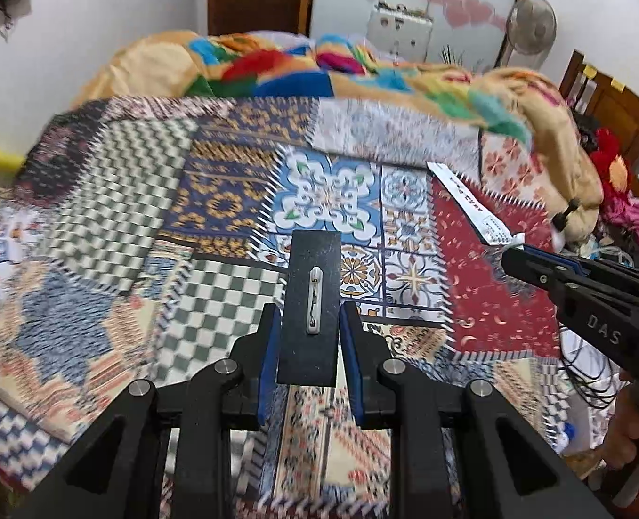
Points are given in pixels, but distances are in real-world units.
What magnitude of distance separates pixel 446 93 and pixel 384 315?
424mm

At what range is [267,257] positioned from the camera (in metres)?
0.29

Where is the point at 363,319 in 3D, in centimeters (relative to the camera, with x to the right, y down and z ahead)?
(4.1, 5.5, 26.1)

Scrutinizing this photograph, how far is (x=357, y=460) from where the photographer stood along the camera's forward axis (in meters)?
0.19

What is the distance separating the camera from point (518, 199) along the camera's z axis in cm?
38.1

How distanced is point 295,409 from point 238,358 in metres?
0.15

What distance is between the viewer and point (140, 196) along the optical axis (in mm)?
314

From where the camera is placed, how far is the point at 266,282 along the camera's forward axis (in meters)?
0.27

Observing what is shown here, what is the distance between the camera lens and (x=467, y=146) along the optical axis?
38.3cm

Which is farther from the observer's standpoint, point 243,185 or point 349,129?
point 349,129

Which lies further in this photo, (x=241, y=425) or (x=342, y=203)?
(x=342, y=203)

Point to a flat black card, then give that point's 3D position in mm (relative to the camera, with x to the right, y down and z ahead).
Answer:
(313, 308), at (-3, 21, 123)

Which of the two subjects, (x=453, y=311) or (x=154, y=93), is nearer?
(x=453, y=311)

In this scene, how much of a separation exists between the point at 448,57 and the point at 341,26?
0.80 meters

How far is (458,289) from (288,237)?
7.67 inches

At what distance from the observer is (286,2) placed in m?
1.69

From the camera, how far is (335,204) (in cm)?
34.0

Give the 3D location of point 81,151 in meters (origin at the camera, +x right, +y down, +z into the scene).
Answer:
(-0.393, -0.169, 0.330)
